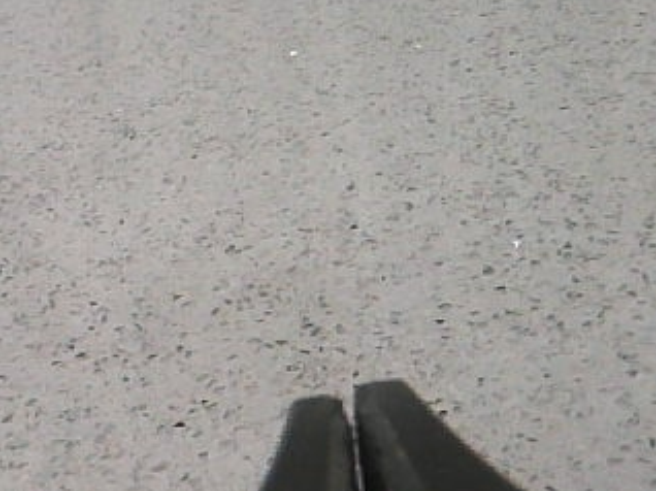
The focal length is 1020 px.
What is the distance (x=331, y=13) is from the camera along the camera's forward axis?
0.382m

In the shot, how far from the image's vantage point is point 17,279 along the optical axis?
263mm

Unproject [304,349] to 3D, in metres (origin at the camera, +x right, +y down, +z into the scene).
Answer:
(-0.005, 0.023, 0.228)

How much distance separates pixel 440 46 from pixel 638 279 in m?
0.138

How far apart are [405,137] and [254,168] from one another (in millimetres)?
45

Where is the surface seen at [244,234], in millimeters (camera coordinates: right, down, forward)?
(-22, -3, 268)

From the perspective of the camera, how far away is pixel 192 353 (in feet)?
0.758

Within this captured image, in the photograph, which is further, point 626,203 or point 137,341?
point 626,203

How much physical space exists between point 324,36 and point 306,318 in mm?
159

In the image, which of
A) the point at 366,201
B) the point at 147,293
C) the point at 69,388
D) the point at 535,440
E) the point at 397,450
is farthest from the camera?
the point at 366,201

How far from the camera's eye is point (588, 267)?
24.1cm

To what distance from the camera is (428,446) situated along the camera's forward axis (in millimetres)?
101

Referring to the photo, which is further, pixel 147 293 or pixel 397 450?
pixel 147 293

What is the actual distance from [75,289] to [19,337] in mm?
20

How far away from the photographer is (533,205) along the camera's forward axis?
264 millimetres

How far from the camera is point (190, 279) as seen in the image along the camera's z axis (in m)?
0.254

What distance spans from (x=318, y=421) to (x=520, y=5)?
283 millimetres

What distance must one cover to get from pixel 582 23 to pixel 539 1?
2.5cm

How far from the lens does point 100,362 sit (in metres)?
0.232

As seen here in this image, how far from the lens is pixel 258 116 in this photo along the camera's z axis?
322 millimetres

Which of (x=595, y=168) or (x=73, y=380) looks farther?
(x=595, y=168)

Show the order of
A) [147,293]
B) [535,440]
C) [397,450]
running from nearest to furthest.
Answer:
[397,450], [535,440], [147,293]

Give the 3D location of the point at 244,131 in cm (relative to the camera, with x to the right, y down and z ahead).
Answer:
(-2.6, -3.6, 31.5)
